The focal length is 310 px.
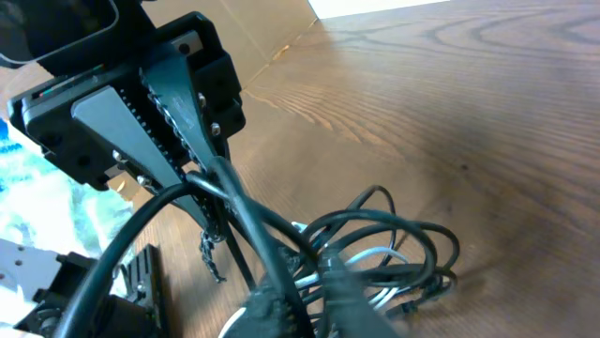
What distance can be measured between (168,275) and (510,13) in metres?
0.684

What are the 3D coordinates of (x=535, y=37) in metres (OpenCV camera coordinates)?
(0.307, -0.167, 0.387)

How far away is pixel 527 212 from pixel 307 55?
666 mm

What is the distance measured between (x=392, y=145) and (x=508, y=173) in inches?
5.69

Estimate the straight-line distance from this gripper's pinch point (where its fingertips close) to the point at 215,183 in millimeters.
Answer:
43

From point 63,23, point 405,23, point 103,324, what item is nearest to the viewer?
point 63,23

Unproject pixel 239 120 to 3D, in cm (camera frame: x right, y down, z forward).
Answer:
(-3.6, -2.9, 19.1)

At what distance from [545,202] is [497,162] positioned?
0.061m

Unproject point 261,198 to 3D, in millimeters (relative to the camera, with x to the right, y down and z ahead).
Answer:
(-60, 52, 509)

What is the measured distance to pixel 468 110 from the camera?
0.374 m

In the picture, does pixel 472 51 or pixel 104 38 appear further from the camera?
pixel 472 51

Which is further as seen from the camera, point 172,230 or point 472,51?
point 172,230

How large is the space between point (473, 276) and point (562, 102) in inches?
8.18

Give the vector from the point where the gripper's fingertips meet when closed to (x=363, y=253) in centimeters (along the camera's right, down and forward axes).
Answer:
(6.9, 5.5, 21.9)

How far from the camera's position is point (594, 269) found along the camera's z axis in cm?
21.4

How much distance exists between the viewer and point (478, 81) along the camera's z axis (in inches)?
15.55

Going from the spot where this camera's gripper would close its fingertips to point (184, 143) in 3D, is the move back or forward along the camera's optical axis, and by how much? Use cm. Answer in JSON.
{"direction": "forward", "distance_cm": 2.8}

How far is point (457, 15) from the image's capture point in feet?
1.718

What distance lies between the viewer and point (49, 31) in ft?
0.378

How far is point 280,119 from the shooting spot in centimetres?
65.6

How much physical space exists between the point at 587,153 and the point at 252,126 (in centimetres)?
58.7

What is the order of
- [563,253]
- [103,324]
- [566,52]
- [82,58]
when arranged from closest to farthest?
[82,58] < [563,253] < [566,52] < [103,324]

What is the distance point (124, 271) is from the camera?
0.552 meters

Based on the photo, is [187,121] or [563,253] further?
[563,253]

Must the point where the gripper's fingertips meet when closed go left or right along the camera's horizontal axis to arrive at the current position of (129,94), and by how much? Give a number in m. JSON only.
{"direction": "left", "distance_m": 0.077}

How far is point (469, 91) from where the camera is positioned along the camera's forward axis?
0.394 meters

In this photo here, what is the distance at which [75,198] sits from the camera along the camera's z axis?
0.845 meters
